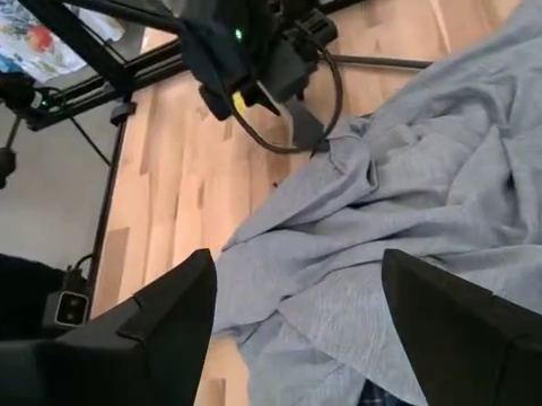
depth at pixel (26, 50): 2410 mm.
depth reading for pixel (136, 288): 507 mm.
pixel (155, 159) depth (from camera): 610 mm.
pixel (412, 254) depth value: 239 mm.
